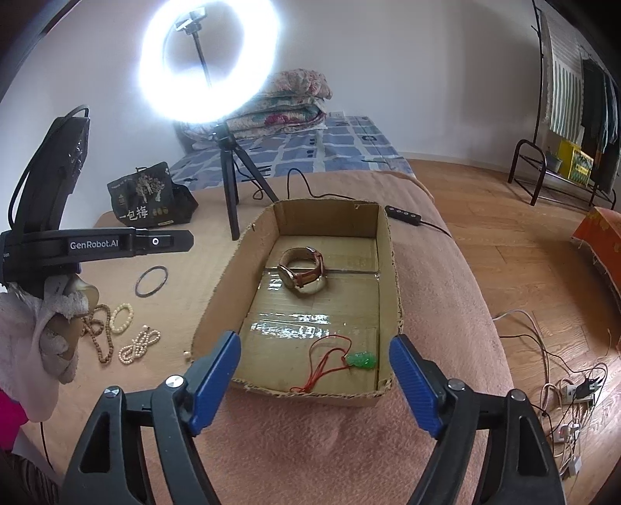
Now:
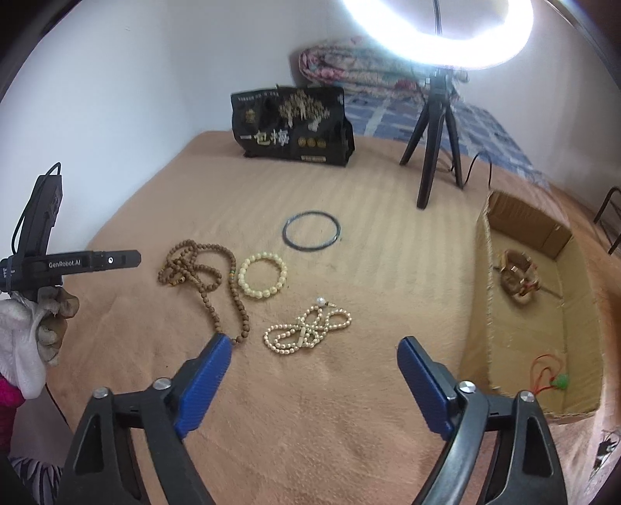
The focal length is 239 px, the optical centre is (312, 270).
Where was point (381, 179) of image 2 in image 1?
[209, 225]
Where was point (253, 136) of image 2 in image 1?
[126, 215]
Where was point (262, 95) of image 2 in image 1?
[124, 182]
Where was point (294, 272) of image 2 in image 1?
[136, 312]
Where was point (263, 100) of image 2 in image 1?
[125, 185]
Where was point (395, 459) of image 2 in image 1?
hidden
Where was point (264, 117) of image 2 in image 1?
[130, 198]
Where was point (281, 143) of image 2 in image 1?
[144, 216]
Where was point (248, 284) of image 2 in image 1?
[114, 326]
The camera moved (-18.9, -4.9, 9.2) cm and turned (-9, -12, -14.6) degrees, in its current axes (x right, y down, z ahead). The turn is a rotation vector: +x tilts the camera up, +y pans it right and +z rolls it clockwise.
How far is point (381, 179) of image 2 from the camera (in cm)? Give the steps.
Match in image 1: (209, 225)
Lens distortion: too large to triangulate
Estimated depth ≈ 36.1 cm
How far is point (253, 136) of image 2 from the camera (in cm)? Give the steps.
Match in image 1: (126, 215)
Lens distortion: too large to triangulate
Estimated depth ≈ 40.9 cm
